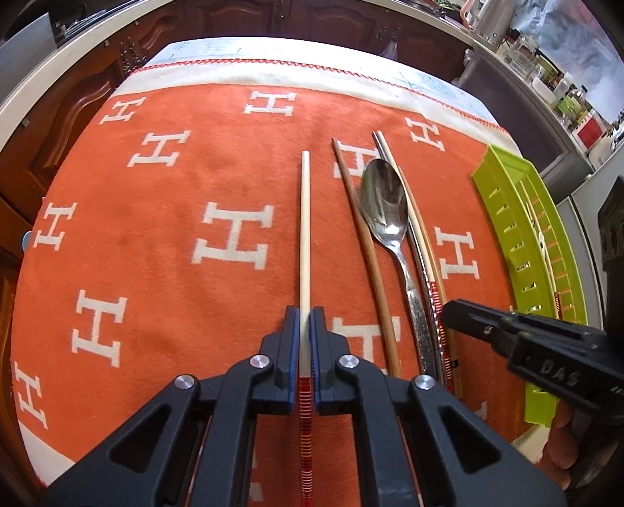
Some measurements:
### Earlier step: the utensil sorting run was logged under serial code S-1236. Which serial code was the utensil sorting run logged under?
The run was logged under serial code S-1236.

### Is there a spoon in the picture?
Yes, there is.

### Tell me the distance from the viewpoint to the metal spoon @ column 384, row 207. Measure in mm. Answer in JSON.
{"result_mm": 163}

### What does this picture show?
A black two-fingered gripper holds a pale chopstick over an orange cloth in a kitchen, with other utensils lying nearby.

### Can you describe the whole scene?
A black gripper reaches over an orange cloth patterned with white H shapes, holding a chopstick between its jaws. A metal spoon and more chopsticks lie to the right, beside a yellow-green slotted basket. Dark wooden cabinets and a cluttered kitchen counter are in the background, and part of a hand shows at the lower right.

